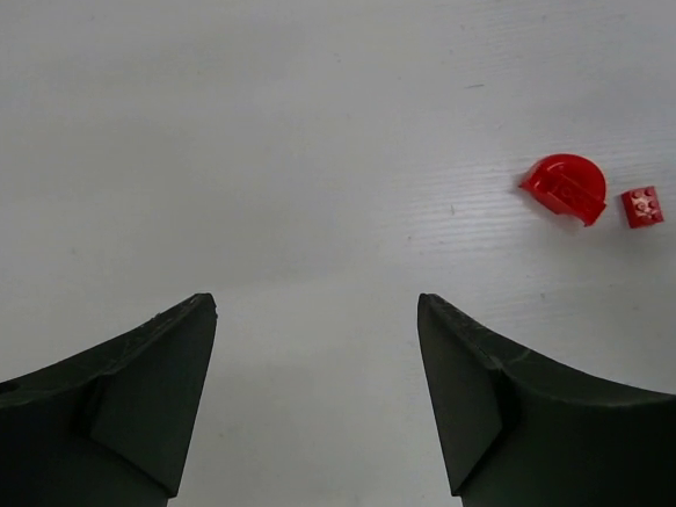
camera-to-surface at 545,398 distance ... 6 cm
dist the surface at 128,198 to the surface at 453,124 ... 23 cm
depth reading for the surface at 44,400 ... 6 cm
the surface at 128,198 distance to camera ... 32 cm
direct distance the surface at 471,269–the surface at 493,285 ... 2 cm
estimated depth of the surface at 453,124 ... 31 cm
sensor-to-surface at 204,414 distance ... 30 cm
